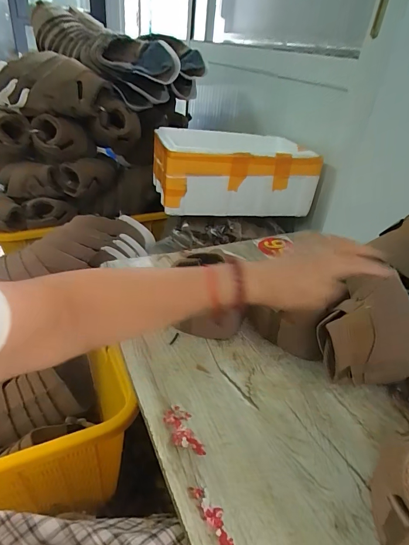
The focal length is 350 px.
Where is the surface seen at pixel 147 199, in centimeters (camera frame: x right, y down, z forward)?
(-22.1, -28.5, 135.5)

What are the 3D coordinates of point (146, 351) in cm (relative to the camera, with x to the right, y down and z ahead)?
(-9.2, 12.5, 54.8)

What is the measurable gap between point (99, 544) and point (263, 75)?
1638 millimetres

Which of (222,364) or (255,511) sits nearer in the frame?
(255,511)

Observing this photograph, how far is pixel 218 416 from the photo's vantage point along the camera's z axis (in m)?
0.464

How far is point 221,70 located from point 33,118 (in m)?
0.912

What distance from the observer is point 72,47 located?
3.823ft

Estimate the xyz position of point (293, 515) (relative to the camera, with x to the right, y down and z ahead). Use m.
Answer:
(0.096, 0.262, 0.373)

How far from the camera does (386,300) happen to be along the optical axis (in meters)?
0.509

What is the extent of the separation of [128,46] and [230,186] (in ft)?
1.963

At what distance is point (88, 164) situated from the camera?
45.48 inches

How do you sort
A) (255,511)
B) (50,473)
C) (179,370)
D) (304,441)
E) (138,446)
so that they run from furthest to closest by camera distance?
(138,446) → (50,473) → (179,370) → (304,441) → (255,511)

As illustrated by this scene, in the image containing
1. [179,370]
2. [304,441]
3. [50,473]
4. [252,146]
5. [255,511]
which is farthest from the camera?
[252,146]

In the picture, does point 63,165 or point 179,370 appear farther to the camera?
point 63,165

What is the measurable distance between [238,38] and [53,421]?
5.661ft

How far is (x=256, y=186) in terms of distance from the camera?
0.886 metres

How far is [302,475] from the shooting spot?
0.409 metres

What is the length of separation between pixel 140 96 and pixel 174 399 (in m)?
0.964

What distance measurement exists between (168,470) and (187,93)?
3.937ft

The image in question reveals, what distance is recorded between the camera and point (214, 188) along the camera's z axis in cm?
86.2

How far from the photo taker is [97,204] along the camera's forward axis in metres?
1.236

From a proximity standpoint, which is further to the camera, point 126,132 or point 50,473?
point 126,132

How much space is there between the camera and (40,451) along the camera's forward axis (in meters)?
0.540
